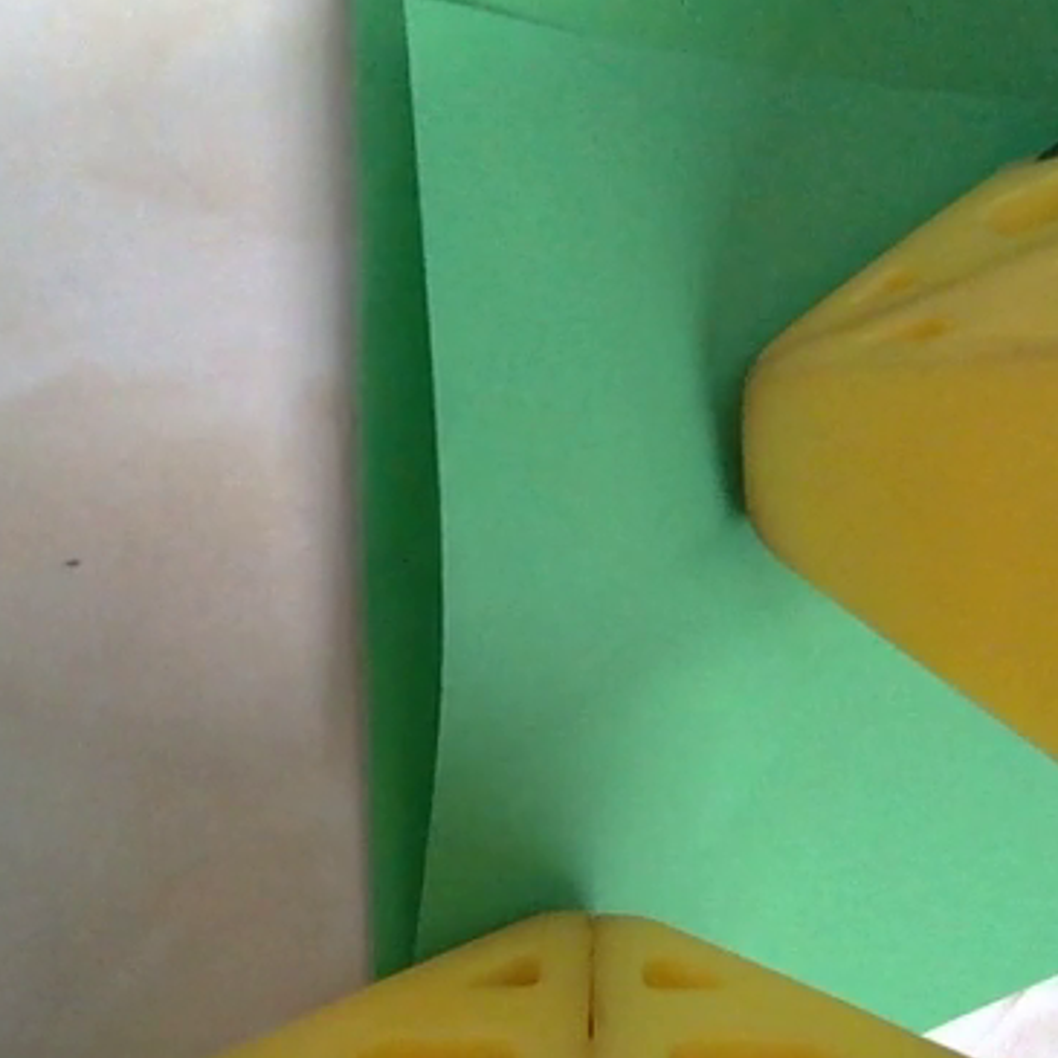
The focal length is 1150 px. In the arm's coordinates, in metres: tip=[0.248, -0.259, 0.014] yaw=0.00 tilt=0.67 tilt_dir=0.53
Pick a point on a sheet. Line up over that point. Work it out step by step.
Sheet: pixel (659, 436)
Going straight down, the gripper lands at: (576, 966)
Gap right in the image ≈ 0.006 m
Gap up in the image ≈ 0.044 m
Image right, in the arm's axes = (cos(yaw), sin(yaw)) = (cos(0.00), sin(0.00)) = (1.000, 0.000)
Image up, in the arm's axes = (-sin(yaw), cos(yaw)) = (0.000, 1.000)
Move = gap right × image right + gap up × image up = 0.006 × (1.000, 0.000) + 0.044 × (0.000, 1.000) = (0.006, 0.044) m
New position = tip + move = (0.248, -0.259) + (0.006, 0.044) = (0.254, -0.215) m
Distance to move = √(0.006² + 0.044²) = 0.044 m
Already lined up (within 0.02 m)? 0.044 ≥ 0.02, so no
